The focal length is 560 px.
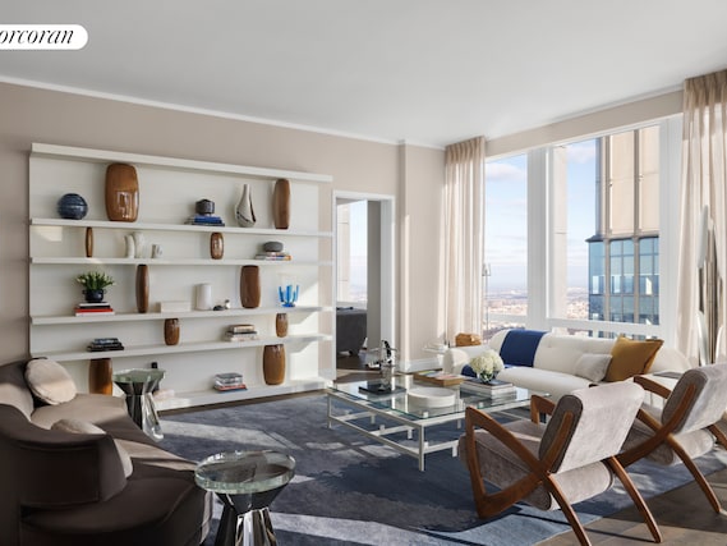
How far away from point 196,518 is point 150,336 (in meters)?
3.46

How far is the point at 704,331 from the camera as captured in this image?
4.16 metres

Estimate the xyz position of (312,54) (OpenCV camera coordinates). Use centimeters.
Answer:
(-40, -172, 440)

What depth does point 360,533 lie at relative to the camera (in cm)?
283

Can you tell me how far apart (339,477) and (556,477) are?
4.69 ft

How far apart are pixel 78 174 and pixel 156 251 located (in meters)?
0.97

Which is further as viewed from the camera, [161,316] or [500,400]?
[161,316]

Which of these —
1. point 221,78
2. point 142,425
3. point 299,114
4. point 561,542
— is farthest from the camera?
point 299,114

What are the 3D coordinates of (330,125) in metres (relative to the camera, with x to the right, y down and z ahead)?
(-0.39, -1.71, 6.53)

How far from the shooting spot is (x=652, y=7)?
11.9ft

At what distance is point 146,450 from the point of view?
2.89 meters

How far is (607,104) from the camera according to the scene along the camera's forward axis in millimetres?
5698

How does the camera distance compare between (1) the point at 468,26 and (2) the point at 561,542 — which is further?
(1) the point at 468,26

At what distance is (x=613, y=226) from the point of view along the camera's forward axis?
594 centimetres

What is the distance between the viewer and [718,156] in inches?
189

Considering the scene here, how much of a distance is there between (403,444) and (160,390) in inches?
104

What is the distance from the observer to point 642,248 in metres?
5.67

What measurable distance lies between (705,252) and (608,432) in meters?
2.27

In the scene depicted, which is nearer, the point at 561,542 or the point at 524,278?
the point at 561,542

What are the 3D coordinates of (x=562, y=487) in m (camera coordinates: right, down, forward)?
(0.95, 1.02, 2.67)

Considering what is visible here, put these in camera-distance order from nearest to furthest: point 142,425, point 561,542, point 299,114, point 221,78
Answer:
1. point 561,542
2. point 142,425
3. point 221,78
4. point 299,114

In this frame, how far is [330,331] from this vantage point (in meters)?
6.66

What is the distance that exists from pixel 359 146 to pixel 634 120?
3074 millimetres
